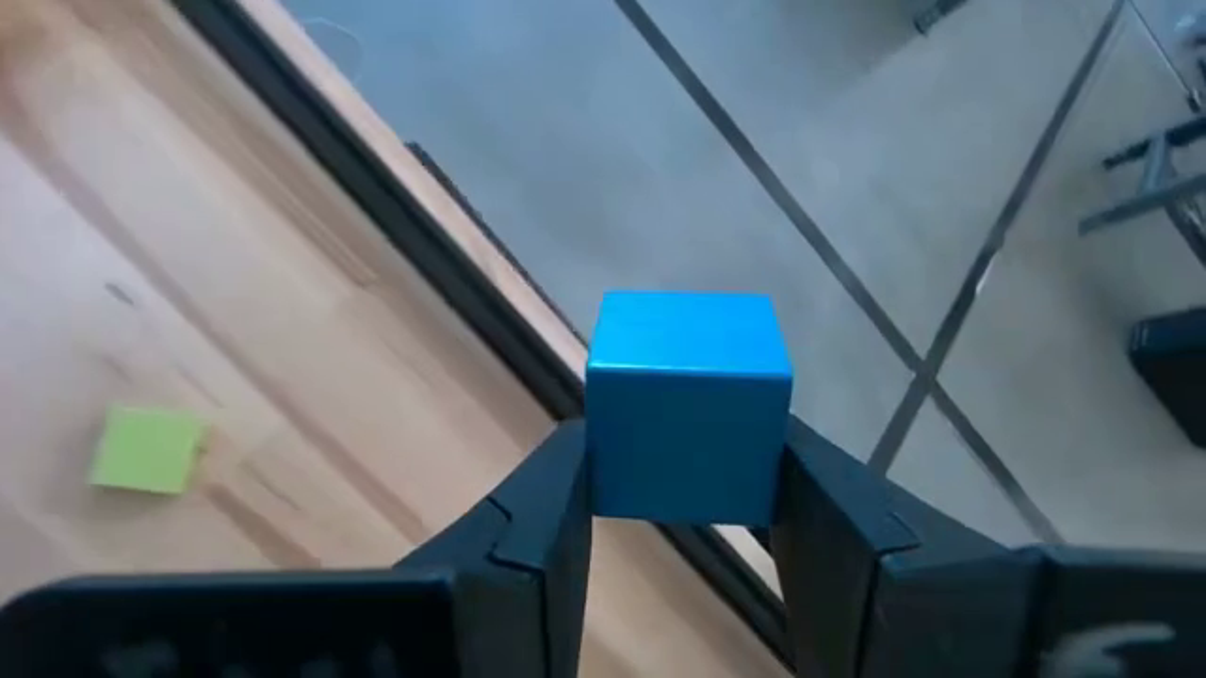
(1) Starting your eye at the blue block at pixel (688, 366) in the image and moving it to the light green block at pixel (147, 451), does your gaze move left or right?
Options: left | right
Solution: left
(2) If this photo were rotated 90 degrees counterclockwise, would the blue block at pixel (688, 366) end up below or above the light green block at pixel (147, 451)?
Options: below | above
Solution: above
